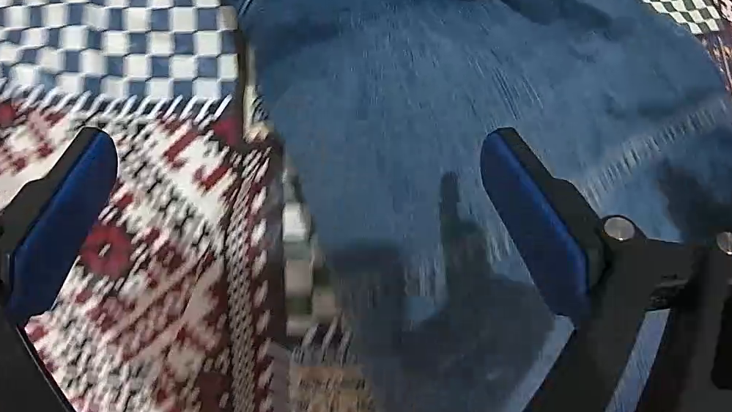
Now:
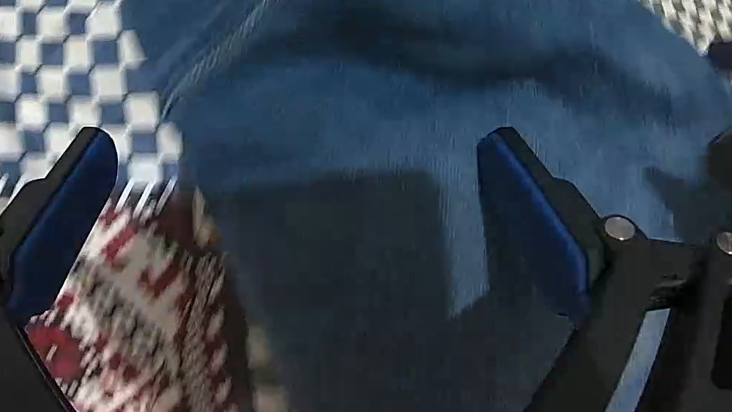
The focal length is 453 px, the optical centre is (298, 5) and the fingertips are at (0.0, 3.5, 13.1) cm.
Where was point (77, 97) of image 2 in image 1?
[155, 33]
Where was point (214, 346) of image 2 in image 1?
[255, 221]
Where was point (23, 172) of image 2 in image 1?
[103, 91]
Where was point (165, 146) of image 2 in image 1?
[224, 72]
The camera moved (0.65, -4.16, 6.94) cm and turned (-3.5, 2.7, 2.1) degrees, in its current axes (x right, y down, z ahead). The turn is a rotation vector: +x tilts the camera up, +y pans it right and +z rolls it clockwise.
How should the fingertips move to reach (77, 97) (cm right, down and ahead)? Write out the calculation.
Match in image 1: (155, 33)
Lens distortion: too large to triangulate
Depth by eye ≈ 19.4 cm
Right of the camera ≈ -10.5 cm
Down from the camera ≈ 4.4 cm
Offset = (right, down, depth) − fingertips = (-10.5, 4.4, 19.4) − (0.0, 3.5, 13.1) = (-10.5, 0.9, 6.3) cm
Is that point where the fingertips would close? no
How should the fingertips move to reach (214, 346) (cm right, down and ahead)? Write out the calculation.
Match in image 1: (255, 221)
Lens distortion: too large to triangulate
Depth by eye ≈ 14.6 cm
Right of the camera ≈ -3.5 cm
Down from the camera ≈ 14.2 cm
Offset = (right, down, depth) − fingertips = (-3.5, 14.2, 14.6) − (0.0, 3.5, 13.1) = (-3.5, 10.7, 1.5) cm
Is that point where the fingertips would close? no
